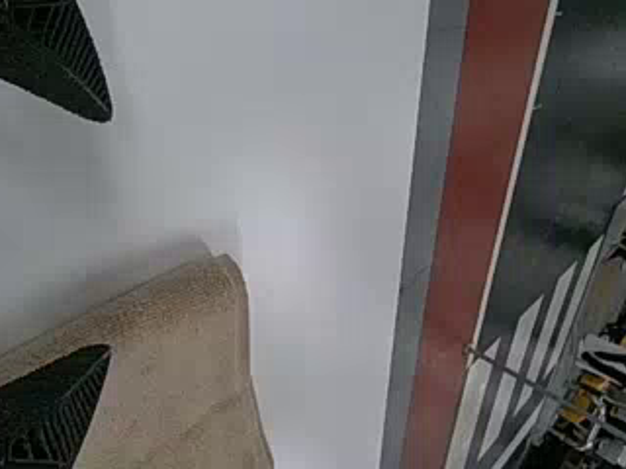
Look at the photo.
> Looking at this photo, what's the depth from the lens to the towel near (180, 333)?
25.0 cm or so.
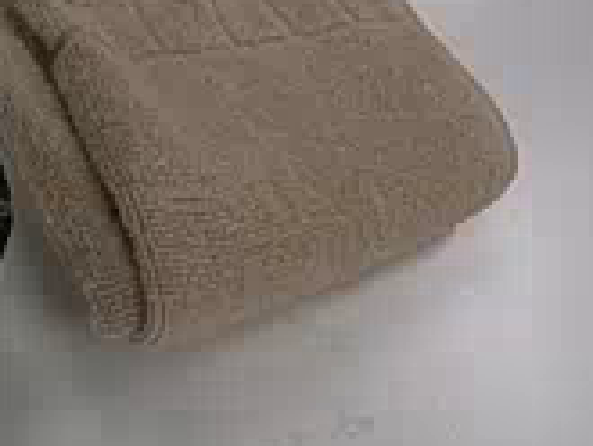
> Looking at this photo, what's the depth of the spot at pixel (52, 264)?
23.9 cm or so.
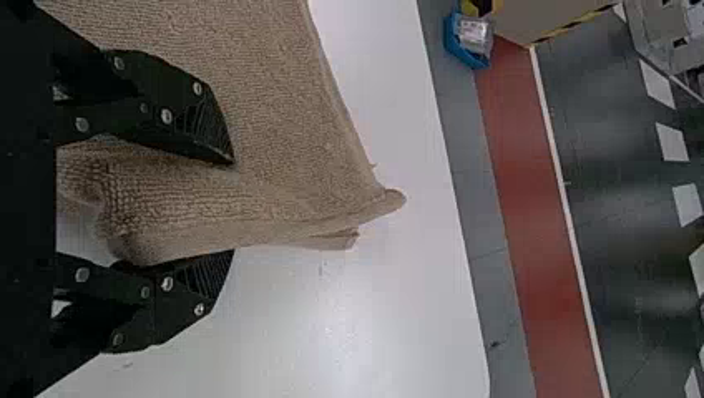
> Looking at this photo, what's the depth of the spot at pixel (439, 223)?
31.2 cm or so.
